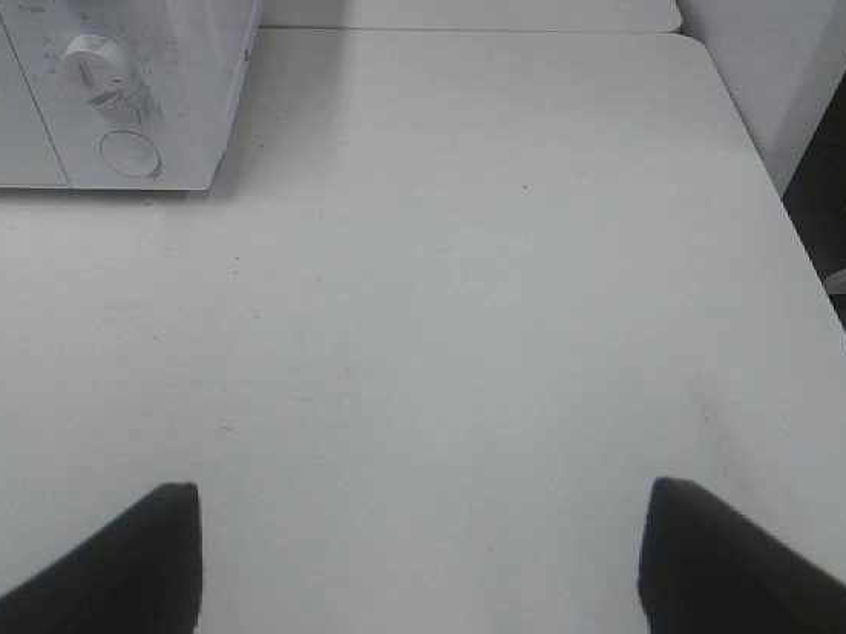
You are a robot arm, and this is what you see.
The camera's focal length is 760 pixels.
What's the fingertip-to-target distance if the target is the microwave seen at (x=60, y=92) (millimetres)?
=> The gap is 437 millimetres.
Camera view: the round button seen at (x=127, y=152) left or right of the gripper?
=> left
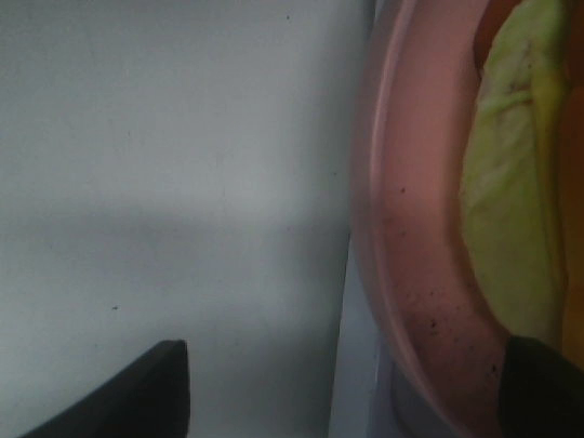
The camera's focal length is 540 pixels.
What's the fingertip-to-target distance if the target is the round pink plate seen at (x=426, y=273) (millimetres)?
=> The gap is 61 millimetres.
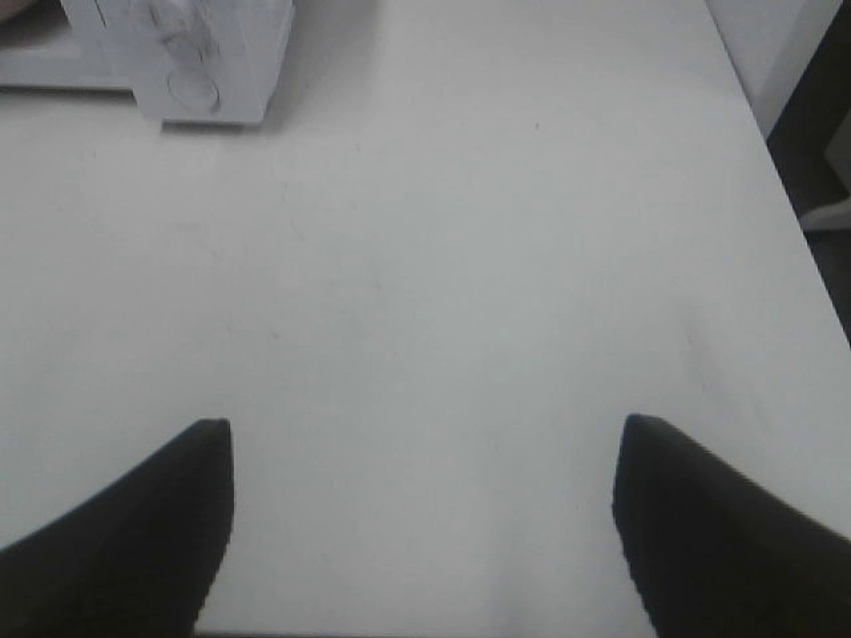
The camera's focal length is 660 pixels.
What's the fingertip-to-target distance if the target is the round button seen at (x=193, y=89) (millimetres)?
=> The gap is 446 millimetres.
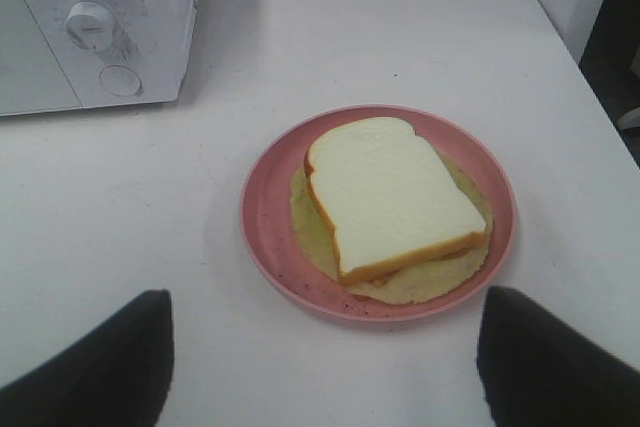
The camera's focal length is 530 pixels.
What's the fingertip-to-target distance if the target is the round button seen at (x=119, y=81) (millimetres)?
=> The gap is 443 millimetres.
